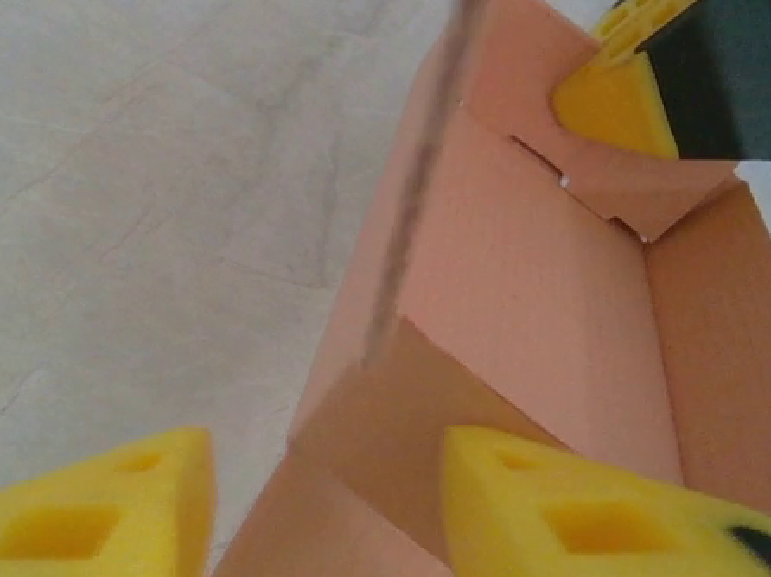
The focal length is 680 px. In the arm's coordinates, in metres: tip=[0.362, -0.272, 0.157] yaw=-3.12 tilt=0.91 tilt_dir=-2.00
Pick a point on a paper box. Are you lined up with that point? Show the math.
Paper box: at (540, 308)
Going straight down, the gripper lands at: (293, 461)
Offset right in the image ~ 0.076 m
Offset up in the image ~ 0.032 m
Image right, in the arm's axes = (cos(yaw), sin(yaw)) = (cos(-3.12), sin(-3.12)) = (-1.000, -0.022)
Image up, in the arm's axes = (-sin(yaw), cos(yaw)) = (0.022, -1.000)
Move = offset right * image right + offset up * image up = 0.076 * (-1.000, -0.022) + 0.032 * (0.022, -1.000) = (-0.075, -0.034) m
Goal = tip + move = (0.362, -0.272) + (-0.075, -0.034) = (0.287, -0.306) m
Distance to move = sqrt((-0.075)**2 + (-0.034)**2) = 0.082 m
Lined up (within 0.02 m)? 0.082 >= 0.02, so no
